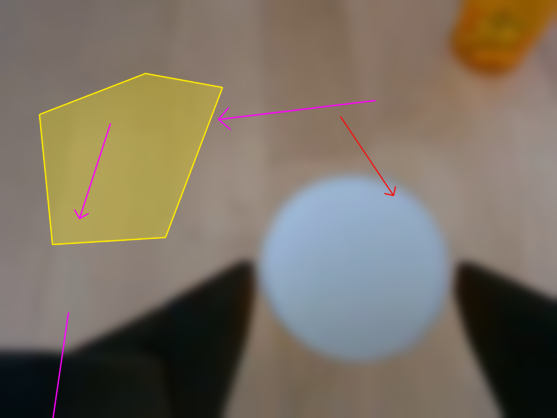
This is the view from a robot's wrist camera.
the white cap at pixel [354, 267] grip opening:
46 millimetres
